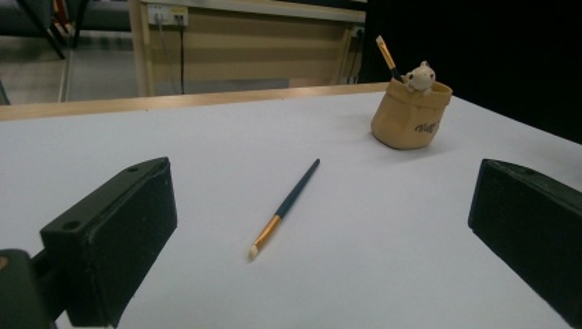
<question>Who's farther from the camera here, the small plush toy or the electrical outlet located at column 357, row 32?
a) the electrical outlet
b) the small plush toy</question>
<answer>a)</answer>
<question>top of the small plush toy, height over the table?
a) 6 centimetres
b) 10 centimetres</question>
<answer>b)</answer>
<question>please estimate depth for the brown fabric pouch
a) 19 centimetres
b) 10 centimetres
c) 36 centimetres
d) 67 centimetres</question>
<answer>c)</answer>
